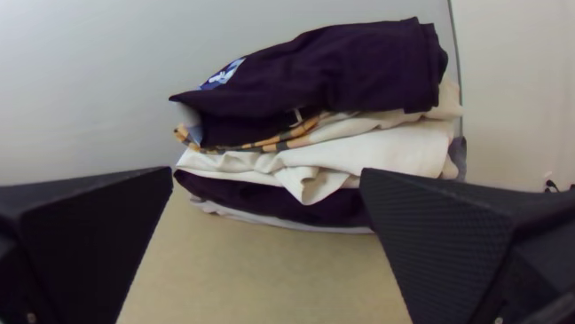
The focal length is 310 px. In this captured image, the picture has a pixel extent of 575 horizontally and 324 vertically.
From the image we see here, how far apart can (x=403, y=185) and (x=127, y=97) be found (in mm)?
681

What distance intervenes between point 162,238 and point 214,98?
7.80 inches

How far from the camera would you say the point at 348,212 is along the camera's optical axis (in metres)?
0.302

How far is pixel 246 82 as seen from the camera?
1.060 feet

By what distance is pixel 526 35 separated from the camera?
504 mm

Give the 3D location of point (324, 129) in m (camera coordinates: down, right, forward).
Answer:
(-0.031, 0.036, 0.292)

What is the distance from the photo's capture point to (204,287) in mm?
280

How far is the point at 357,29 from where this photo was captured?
0.303 meters

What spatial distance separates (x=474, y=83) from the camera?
0.685 m

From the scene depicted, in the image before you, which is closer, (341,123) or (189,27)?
(341,123)

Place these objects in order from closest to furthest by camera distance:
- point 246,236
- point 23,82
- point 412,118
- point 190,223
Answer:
1. point 412,118
2. point 246,236
3. point 190,223
4. point 23,82

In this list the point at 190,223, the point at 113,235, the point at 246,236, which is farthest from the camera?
the point at 190,223

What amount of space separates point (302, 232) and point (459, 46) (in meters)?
0.672

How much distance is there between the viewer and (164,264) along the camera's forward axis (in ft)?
1.042

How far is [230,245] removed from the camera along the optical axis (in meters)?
0.343

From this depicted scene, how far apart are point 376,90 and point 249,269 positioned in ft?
0.695

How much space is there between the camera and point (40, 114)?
23.33 inches

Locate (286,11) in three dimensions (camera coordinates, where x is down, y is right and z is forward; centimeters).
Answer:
(-32.2, 0.0, 59.8)

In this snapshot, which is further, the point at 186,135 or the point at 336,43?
the point at 186,135

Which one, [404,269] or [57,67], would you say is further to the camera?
[57,67]

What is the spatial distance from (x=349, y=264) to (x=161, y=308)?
0.601 feet

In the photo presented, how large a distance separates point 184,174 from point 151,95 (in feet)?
1.121

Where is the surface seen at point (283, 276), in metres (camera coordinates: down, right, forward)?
(0.113, -0.003, 0.285)
